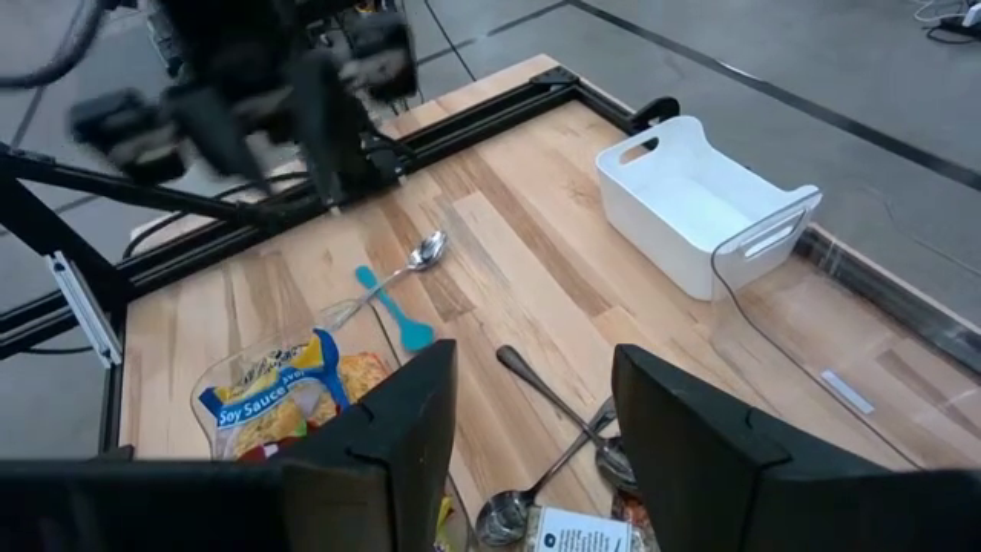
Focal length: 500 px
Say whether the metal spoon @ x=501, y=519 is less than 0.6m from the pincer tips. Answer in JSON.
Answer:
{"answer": true}
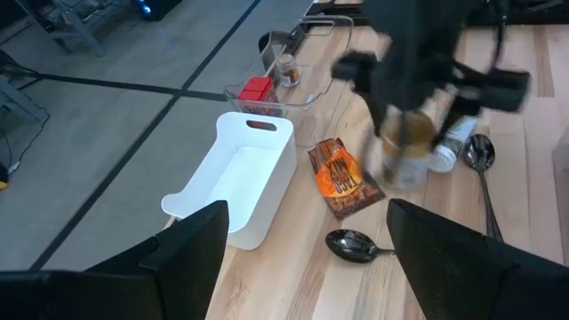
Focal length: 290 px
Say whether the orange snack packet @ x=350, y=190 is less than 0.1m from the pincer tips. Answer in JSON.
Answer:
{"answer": false}
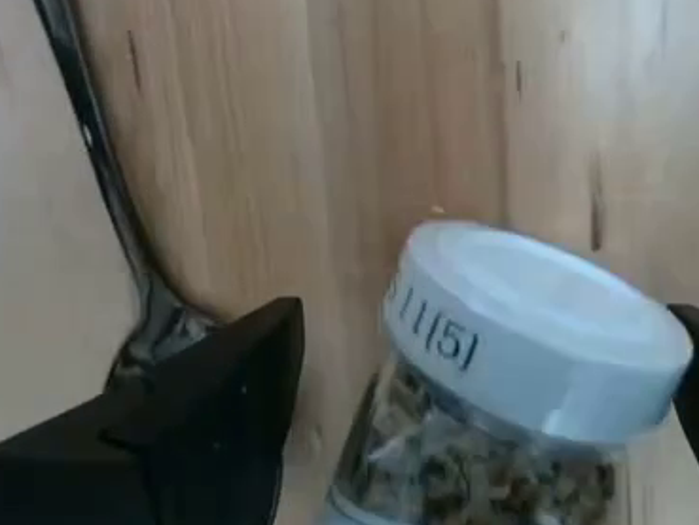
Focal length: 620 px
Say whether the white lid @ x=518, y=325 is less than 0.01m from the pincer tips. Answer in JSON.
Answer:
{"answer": false}
